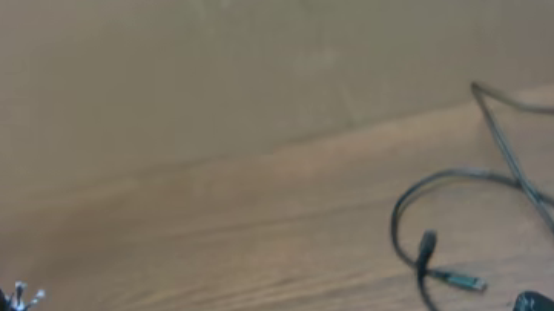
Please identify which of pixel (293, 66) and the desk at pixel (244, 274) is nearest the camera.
the desk at pixel (244, 274)

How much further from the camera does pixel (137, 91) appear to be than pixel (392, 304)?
approx. 12 inches

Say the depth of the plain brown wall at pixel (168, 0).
approx. 25 inches

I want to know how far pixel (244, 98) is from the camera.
approx. 27 inches

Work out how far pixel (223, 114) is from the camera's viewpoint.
approx. 28 inches

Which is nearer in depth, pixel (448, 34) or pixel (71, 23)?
pixel (448, 34)

